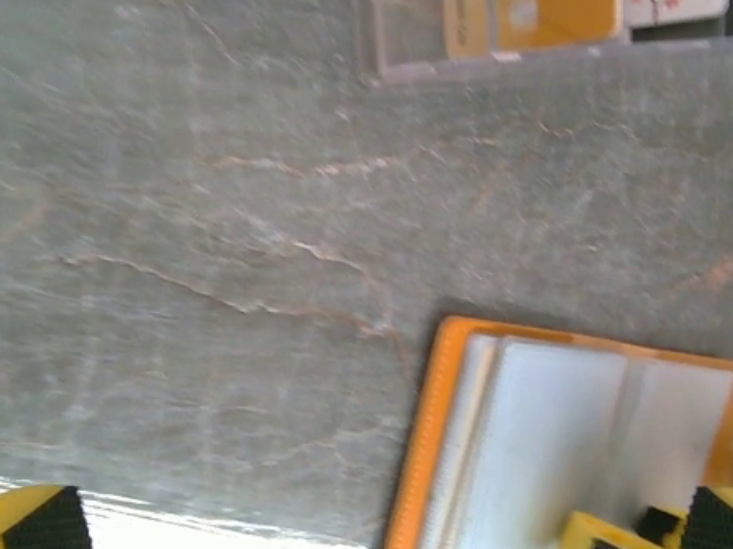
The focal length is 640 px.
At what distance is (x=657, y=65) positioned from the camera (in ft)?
0.775

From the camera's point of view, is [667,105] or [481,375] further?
[667,105]

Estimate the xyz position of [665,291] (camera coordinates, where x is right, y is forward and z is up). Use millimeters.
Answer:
(122, 256, -7)

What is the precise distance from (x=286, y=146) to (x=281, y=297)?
0.150 ft

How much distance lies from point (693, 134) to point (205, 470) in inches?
8.64

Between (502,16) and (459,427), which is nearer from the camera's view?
(502,16)

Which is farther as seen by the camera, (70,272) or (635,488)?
(635,488)

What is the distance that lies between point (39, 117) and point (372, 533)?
167 millimetres

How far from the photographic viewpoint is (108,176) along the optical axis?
0.564 feet

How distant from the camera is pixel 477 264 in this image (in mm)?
220

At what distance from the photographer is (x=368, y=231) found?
0.665 feet

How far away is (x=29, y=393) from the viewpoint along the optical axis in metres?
0.173

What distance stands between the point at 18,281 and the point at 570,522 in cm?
20.1

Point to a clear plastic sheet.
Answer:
[401,54]

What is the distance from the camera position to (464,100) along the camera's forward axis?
0.208 m

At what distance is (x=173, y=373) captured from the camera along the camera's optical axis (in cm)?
18.7

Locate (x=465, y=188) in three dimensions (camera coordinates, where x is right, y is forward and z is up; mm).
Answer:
(33, 214, 29)

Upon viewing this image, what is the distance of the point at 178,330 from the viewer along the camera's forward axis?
0.608 ft
